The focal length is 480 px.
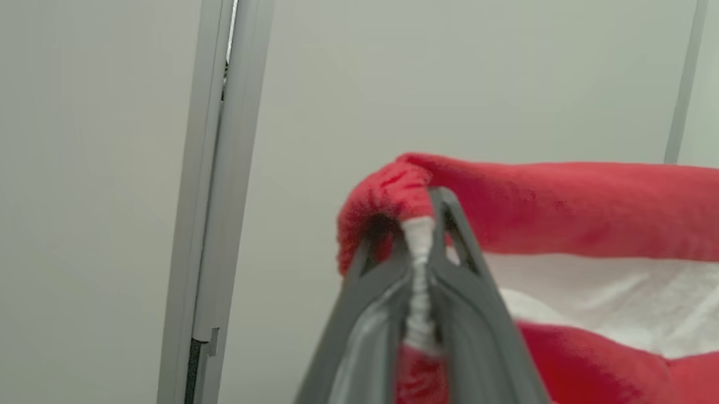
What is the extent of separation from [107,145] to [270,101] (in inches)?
6.71

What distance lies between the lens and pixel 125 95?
1.605 feet

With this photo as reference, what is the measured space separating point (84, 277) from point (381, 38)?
42.3cm

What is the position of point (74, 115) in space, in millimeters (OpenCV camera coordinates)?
(-259, -80, 470)

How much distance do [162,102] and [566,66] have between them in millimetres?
655

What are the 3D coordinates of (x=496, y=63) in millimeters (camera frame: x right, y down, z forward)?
(216, -217, 725)

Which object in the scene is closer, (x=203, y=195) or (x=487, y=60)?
(x=203, y=195)

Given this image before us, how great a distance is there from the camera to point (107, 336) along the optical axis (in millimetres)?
526

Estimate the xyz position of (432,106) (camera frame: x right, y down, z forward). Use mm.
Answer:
(106, -137, 684)

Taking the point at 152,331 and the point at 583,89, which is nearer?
the point at 152,331

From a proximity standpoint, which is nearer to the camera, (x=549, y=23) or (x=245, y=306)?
(x=245, y=306)

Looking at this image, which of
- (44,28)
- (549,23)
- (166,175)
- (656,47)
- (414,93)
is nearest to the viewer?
(44,28)

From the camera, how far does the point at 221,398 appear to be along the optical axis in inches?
23.92

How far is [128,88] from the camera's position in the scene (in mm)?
490

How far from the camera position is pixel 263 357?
2.056 ft

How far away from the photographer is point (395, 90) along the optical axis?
648 millimetres

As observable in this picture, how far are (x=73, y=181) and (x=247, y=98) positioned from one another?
0.606ft

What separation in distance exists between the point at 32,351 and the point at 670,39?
3.938 feet

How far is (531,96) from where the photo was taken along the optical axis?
0.780 metres

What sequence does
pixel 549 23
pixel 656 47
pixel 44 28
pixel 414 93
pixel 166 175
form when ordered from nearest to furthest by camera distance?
1. pixel 44 28
2. pixel 166 175
3. pixel 414 93
4. pixel 549 23
5. pixel 656 47

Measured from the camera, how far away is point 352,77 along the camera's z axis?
61.2 cm

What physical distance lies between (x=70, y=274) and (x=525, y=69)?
2.198ft

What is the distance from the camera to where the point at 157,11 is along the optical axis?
486 mm
